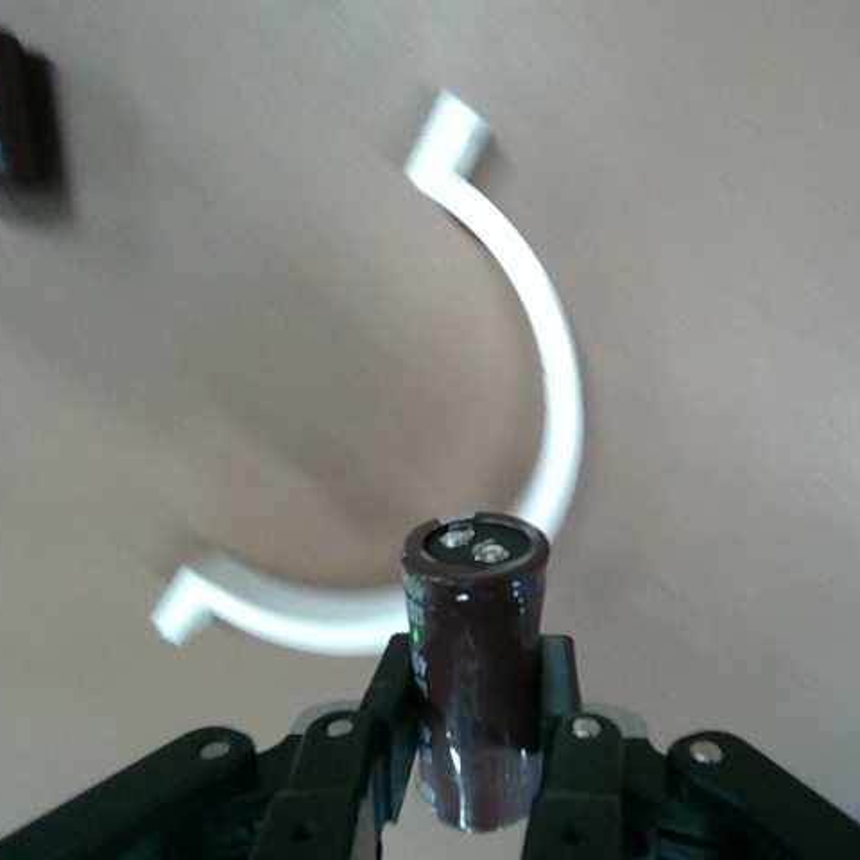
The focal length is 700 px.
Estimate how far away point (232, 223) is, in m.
0.224
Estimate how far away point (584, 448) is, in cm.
23.3
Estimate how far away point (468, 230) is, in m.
0.218
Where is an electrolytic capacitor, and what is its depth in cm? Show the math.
Location: (472, 565)
Endpoints: (413, 669), (541, 674)
Apparent span = sqrt((541 - 413)**2 + (674 - 669)**2) = 128 px
Real span ~ 2.5 cm
Depth = focal length * real span / apparent span = 700 * 2.5 / 128 = 13.7 cm
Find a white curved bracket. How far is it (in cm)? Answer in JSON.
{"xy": [217, 586], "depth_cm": 23.6}
